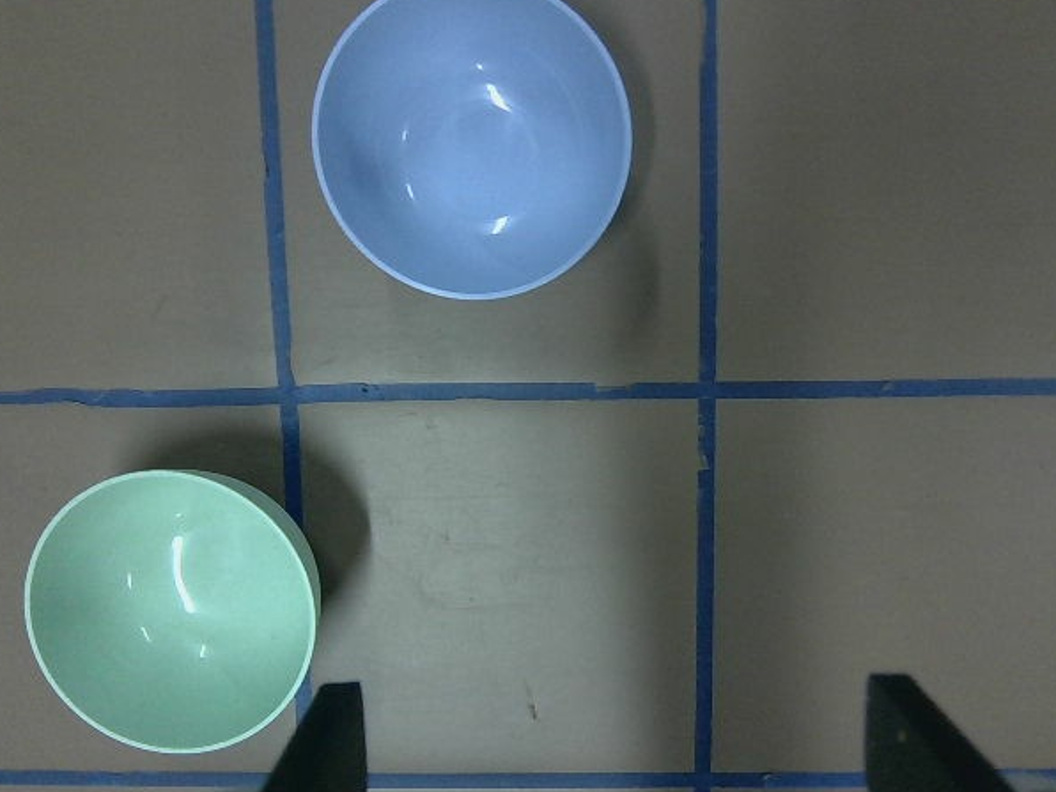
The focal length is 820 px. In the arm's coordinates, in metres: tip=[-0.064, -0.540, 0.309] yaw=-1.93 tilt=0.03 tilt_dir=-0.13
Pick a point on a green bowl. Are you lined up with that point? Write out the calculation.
Green bowl: pixel (172, 585)
Going straight down, the gripper lands at: (575, 456)
Offset right in the image ≈ -0.236 m
Offset up in the image ≈ -0.069 m
Image right, in the arm's axes = (cos(yaw), sin(yaw)) = (cos(-1.93), sin(-1.93)) = (-0.352, -0.936)
Image up, in the arm's axes = (-sin(yaw), cos(yaw)) = (0.936, -0.352)
Move = offset right × image right + offset up × image up = -0.236 × (-0.352, -0.936) + (-0.069) × (0.936, -0.352) = (0.018, 0.245) m
Target = tip + move = (-0.064, -0.540) + (0.018, 0.245) = (-0.046, -0.295) m
Distance to move = √(0.018² + 0.245²) = 0.246 m
Lined up (within 0.02 m)? 0.246 ≥ 0.02, so no
